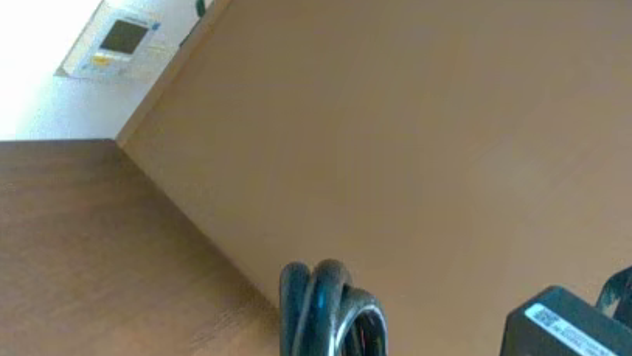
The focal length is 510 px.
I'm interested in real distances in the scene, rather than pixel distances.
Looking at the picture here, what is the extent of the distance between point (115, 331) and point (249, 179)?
38.3cm

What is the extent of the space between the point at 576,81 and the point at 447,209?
0.267 meters

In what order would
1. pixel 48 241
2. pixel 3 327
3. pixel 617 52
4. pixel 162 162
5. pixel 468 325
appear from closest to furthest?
pixel 3 327 < pixel 48 241 < pixel 617 52 < pixel 468 325 < pixel 162 162

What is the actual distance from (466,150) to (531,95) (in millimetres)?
124

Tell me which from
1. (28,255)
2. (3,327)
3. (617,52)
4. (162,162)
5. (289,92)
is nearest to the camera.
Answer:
(3,327)

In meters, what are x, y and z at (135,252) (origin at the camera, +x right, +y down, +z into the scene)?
(-0.274, 0.114, 0.759)

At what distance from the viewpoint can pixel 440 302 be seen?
2.736 ft

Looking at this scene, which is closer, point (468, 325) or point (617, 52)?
point (617, 52)

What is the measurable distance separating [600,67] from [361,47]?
0.361 m

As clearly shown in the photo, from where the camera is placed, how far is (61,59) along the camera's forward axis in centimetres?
72.2

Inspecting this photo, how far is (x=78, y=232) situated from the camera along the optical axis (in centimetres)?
70.5

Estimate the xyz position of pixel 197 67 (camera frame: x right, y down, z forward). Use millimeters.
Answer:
(-216, -200, 937)

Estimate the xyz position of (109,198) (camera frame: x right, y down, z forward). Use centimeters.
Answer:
(-33.8, 3.4, 82.2)

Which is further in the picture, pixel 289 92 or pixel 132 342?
pixel 289 92

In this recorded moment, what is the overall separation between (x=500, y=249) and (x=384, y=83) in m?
0.328

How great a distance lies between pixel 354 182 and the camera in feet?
2.835

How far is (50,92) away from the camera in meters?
0.752

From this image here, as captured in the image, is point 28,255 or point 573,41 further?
point 573,41

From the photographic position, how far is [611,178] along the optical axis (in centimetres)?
74.8

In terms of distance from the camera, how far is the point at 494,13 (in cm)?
78.9

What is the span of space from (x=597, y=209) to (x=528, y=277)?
144 mm

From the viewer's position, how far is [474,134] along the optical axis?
805mm

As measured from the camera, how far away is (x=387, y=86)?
84.1 cm
